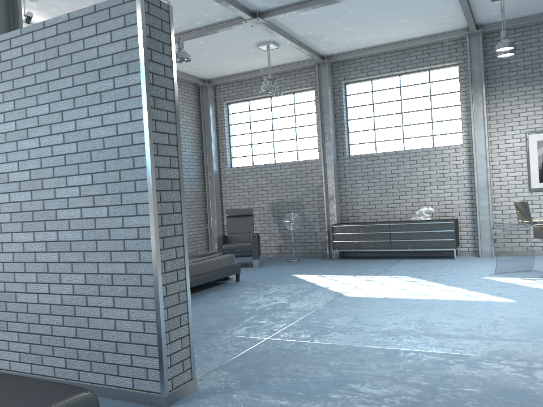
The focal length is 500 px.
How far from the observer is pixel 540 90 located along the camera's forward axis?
8.46 m

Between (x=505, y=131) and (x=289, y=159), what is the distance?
4.26 m

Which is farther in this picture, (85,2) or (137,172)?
(85,2)

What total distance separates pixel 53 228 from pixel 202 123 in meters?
8.07

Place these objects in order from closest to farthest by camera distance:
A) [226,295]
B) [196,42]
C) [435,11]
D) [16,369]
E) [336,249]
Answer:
[16,369] < [226,295] < [435,11] < [196,42] < [336,249]

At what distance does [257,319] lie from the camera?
16.8 feet

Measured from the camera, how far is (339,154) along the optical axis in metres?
10.1

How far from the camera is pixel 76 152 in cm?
328

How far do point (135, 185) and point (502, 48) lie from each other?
243 inches

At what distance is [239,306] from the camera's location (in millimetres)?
5827

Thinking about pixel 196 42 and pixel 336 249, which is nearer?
pixel 196 42

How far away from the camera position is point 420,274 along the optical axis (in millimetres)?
7293

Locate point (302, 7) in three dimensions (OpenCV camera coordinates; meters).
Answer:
(0.43, -2.78, 7.14)

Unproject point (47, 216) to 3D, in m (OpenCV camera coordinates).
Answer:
(-1.53, 0.09, 3.42)

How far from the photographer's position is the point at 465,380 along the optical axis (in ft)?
10.3

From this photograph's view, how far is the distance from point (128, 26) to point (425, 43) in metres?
7.29

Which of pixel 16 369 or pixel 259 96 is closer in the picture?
pixel 16 369

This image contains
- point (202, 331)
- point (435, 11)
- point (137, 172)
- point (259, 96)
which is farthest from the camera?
point (259, 96)

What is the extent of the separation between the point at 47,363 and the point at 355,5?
629cm

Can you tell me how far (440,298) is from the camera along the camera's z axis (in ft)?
18.3

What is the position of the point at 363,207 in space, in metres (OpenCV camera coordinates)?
(1.82, 0.08, 9.91)

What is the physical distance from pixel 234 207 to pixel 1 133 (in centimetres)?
776

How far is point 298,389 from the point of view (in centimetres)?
317
